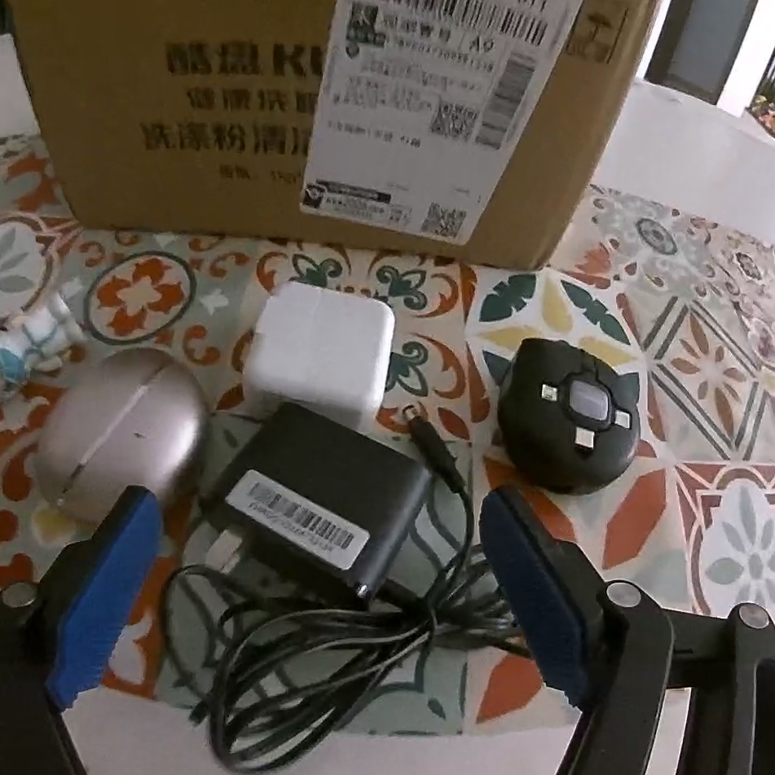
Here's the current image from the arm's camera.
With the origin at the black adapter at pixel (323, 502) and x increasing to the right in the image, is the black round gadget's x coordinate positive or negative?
positive
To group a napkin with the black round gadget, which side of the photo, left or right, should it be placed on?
right
